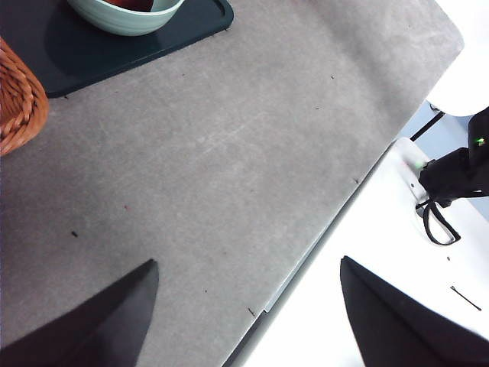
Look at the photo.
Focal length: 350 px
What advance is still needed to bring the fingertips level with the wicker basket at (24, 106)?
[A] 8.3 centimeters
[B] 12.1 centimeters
[B]
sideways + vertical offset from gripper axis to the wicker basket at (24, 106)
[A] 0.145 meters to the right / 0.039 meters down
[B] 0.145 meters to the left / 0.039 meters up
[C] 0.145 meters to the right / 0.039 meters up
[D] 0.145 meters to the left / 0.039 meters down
[B]
